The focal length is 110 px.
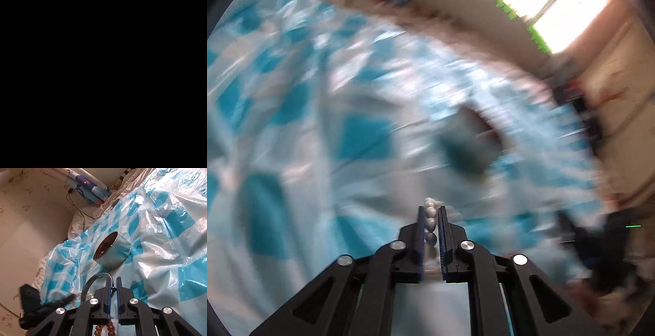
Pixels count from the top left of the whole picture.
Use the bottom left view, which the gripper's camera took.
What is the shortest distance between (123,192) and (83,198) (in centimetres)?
60.7

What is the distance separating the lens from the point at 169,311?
0.189 feet

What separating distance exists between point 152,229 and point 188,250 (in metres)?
0.100

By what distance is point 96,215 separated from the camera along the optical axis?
2.980 ft

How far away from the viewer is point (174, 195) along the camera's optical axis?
175 mm

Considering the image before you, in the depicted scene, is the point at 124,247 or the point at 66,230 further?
the point at 66,230

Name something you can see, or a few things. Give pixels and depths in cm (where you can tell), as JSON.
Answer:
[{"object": "thin grey metal bangle", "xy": [94, 279]}, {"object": "wall", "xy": [17, 224]}, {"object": "tin", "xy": [113, 253], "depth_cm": 24.3}, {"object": "rolled blue patterned cloth", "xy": [90, 190], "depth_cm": 86.6}]

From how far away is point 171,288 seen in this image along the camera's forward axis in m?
0.099

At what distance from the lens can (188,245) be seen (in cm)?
11.5

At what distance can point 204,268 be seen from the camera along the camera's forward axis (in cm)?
7.7

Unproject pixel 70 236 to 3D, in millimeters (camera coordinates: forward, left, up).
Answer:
(905, 293, 134)

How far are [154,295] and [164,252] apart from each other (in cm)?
7.1

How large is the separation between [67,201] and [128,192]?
2.953 ft

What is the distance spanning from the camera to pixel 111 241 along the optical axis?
12.13 inches

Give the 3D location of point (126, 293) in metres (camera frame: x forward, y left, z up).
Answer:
(0.091, -0.020, -0.038)

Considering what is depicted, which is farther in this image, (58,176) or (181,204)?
(58,176)

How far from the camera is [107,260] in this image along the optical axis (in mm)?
252

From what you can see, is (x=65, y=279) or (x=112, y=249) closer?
(x=112, y=249)
